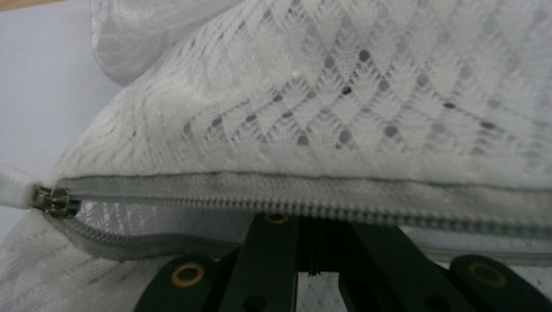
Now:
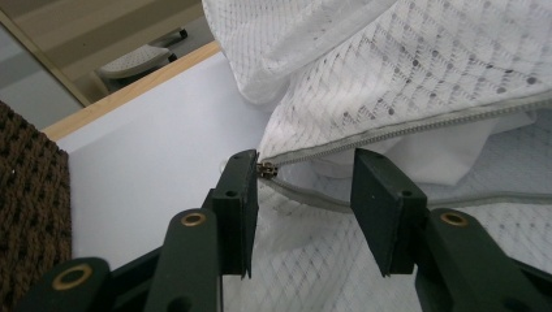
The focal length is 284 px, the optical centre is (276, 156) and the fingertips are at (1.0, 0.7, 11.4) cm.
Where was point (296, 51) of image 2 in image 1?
[169, 1]
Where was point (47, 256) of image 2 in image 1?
out of view
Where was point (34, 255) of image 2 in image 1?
out of view
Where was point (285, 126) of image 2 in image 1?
[118, 124]
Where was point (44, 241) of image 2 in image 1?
out of view
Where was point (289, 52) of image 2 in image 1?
[160, 1]
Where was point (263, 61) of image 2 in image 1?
[115, 4]
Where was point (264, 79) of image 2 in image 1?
[115, 36]
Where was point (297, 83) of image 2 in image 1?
[167, 56]
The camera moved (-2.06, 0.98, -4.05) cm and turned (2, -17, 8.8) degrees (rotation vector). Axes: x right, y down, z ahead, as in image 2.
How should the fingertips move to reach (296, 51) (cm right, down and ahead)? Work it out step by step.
In image 1: (169, 1)
Lens distortion: small
Without the rotation = (169, 1) rotated by (-2, 17, -8.8) degrees = (239, 35)
Parallax in x = 239 - 296 = -57 px
Pixels from centre = 239 - 276 = -37 px
Depth = (focal length * move right - pixels from centre * move ahead) / parallax = (284 * (-2.06) - (-37) * (-4.05)) / (-57) = (-585.04 - 149.85) / (-57) = -734.89 / (-57) = 12.9 cm
Right of the camera = (x - centre x) * depth / focal length = (296 - 276) * 12.9 / 284 = 0.9 cm
Down from the camera = (y - centre y) * depth / focal length = (51 - 156) * 12.9 / 284 = -4.8 cm
From the fingertips = (right, down, depth) - fingertips = (0.9, -4.8, 12.9) - (1.0, 0.7, 11.4) = (-0.1, -5.5, 1.5) cm
Between the fingers? no
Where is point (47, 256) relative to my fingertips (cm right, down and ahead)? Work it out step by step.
In image 1: out of view, so can't triangulate
Depth by eye ≈ 16.2 cm
Right of the camera ≈ -13.2 cm
Down from the camera ≈ 5.8 cm
From the fingertips = (right, down, depth) - fingertips = (-13.2, 5.8, 16.2) - (1.0, 0.7, 11.4) = (-14.2, 5.1, 4.8) cm
Between the fingers? no
